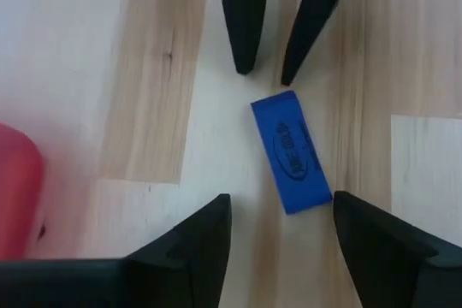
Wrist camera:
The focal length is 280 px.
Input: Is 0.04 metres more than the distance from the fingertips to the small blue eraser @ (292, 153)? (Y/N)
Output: Y
